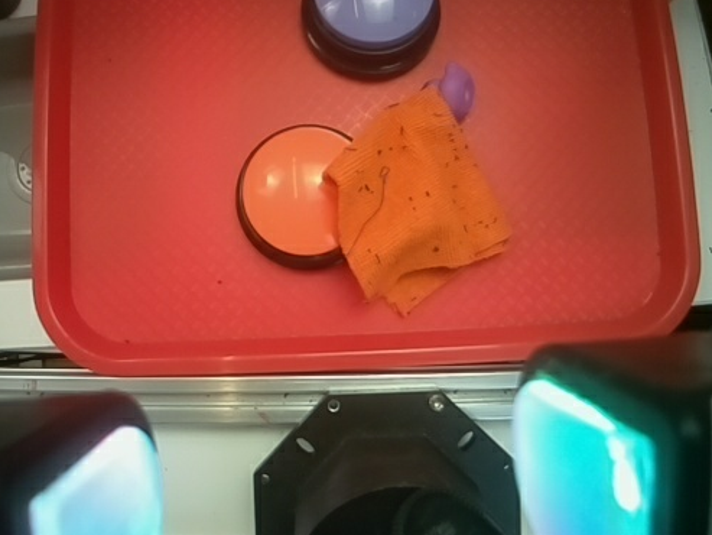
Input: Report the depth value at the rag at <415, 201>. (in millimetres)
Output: 259 mm
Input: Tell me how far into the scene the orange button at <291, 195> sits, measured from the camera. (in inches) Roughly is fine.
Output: 10 in
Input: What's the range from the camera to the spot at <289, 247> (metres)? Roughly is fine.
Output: 0.27 m
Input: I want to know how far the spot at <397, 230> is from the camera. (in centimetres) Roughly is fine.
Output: 25 cm
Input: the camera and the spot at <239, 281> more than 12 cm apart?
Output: yep
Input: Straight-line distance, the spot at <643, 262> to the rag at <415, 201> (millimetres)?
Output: 163 mm
